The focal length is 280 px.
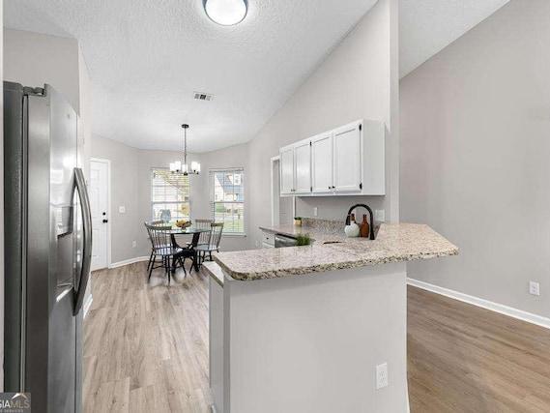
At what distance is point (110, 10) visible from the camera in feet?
8.25

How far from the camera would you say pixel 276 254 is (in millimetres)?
1341

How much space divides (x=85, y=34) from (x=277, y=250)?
293 cm

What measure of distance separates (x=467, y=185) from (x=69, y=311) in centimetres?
408

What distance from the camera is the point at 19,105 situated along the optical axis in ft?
3.26

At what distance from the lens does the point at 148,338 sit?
2.71m

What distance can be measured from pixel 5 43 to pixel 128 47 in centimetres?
103

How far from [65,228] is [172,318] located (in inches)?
90.1

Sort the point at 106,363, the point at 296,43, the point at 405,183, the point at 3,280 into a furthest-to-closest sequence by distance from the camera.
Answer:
the point at 405,183 → the point at 296,43 → the point at 106,363 → the point at 3,280

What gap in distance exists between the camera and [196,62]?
11.1ft

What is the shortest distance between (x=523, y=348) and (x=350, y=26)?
11.6ft

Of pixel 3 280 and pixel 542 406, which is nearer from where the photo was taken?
pixel 3 280

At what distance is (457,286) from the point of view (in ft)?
11.9

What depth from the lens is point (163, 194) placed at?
22.1 feet

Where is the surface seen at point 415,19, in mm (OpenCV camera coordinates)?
(1600, -2126, 3219)

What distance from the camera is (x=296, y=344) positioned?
4.12 feet

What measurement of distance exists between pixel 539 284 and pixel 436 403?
211 centimetres

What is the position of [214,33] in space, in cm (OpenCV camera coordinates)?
(-63, -178, 294)

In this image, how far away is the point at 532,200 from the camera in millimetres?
2945

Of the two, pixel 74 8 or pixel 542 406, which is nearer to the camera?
pixel 542 406

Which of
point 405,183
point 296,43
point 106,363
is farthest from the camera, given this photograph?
point 405,183

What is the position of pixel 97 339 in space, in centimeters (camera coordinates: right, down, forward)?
(-167, 124, 268)

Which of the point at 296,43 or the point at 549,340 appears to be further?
the point at 296,43
